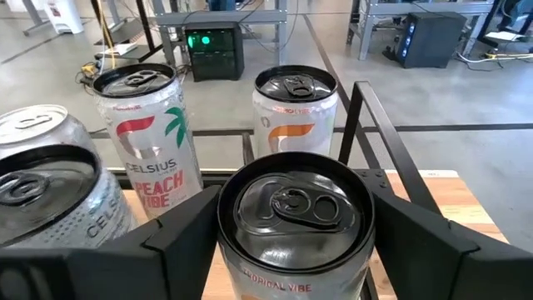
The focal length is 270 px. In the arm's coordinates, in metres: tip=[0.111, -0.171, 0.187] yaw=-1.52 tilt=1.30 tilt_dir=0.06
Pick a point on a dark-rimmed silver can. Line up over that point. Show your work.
Dark-rimmed silver can: at (296, 209)
Spot straight below the gripper: (296, 196)
Gap right in the picture ≈ -0.001 m
Gap up in the picture ≈ -0.015 m
Picture right, in the arm's axes = (cos(yaw), sin(yaw)) = (cos(-1.52), sin(-1.52)) = (0.051, -0.999)
Picture up, in the arm's axes = (-sin(yaw), cos(yaw)) = (0.999, 0.051)
Move = gap right × picture right + gap up × picture up = -0.001 × (0.051, -0.999) + (-0.015) × (0.999, 0.051) = (-0.015, 0.000) m
Target = tip + move = (0.111, -0.171) + (-0.015, 0.000) = (0.096, -0.171) m
Distance to move = √((-0.015)² + 0.000²) = 0.015 m
Lined up before moving (within 0.02 m)? 0.015 < 0.02, so yes
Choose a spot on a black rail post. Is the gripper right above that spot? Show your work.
Black rail post: at (352, 116)
Spot straight below the gripper: (296, 196)
Gap right in the picture ≈ 0.063 m
Gap up in the picture ≈ 0.139 m
Picture right, in the arm's axes = (cos(yaw), sin(yaw)) = (cos(-1.52), sin(-1.52)) = (0.051, -0.999)
Picture up, in the arm's axes = (-sin(yaw), cos(yaw)) = (0.999, 0.051)
Move = gap right × picture right + gap up × picture up = 0.063 × (0.051, -0.999) + 0.139 × (0.999, 0.051) = (0.142, -0.056) m
Target = tip + move = (0.111, -0.171) + (0.142, -0.056) = (0.253, -0.227) m
Distance to move = √(0.142² + (-0.056)²) = 0.153 m
Lined up (within 0.02 m)? 0.153 ≥ 0.02, so no
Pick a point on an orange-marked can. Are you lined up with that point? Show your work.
Orange-marked can: at (296, 100)
Spot straight below the gripper: (296, 196)
Gap right in the picture ≈ 0.005 m
Gap up in the picture ≈ 0.069 m
Picture right, in the arm's axes = (cos(yaw), sin(yaw)) = (cos(-1.52), sin(-1.52)) = (0.051, -0.999)
Picture up, in the arm's axes = (-sin(yaw), cos(yaw)) = (0.999, 0.051)
Move = gap right × picture right + gap up × picture up = 0.005 × (0.051, -0.999) + 0.069 × (0.999, 0.051) = (0.069, -0.001) m
Target = tip + move = (0.111, -0.171) + (0.069, -0.001) = (0.180, -0.172) m
Distance to move = √(0.069² + (-0.001)²) = 0.069 m
Lined up (within 0.02 m)? 0.069 ≥ 0.02, so no
